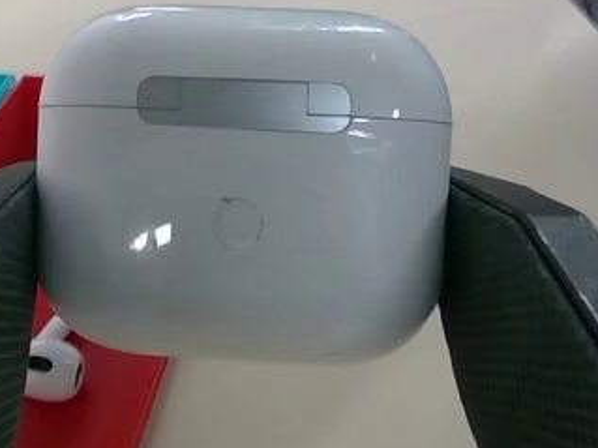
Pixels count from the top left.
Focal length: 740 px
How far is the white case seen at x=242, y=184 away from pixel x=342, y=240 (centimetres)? 1.4 cm
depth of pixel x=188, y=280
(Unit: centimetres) 9.0 cm
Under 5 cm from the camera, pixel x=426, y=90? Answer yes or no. No
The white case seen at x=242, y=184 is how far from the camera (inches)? 3.5 in
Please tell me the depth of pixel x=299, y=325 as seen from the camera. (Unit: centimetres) 9.1 cm
